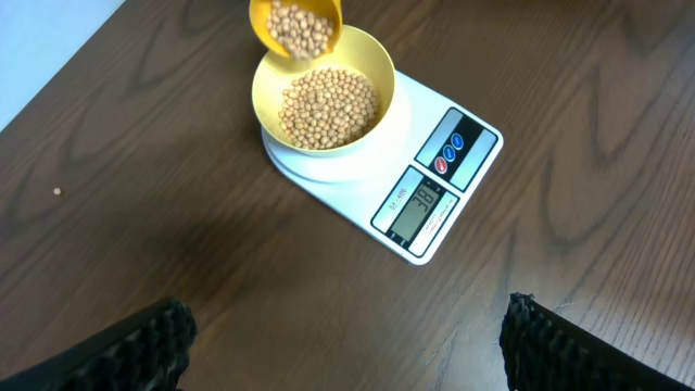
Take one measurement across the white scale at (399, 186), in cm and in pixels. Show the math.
True size ≈ 15.1 cm
Edge pixels: (335, 211), (420, 83)
Size in pixels = √((420 - 335)² + (211 - 83)²) = 154 px
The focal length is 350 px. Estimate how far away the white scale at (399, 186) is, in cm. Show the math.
Depth = focal length × true size / size in pixels = 350 × 15.1 / 154 = 34.3 cm
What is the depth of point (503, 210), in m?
0.325
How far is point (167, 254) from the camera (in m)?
0.339
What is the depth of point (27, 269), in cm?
34.7
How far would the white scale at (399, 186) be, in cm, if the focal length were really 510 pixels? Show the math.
Depth = focal length × true size / size in pixels = 510 × 15.1 / 154 = 50.0 cm
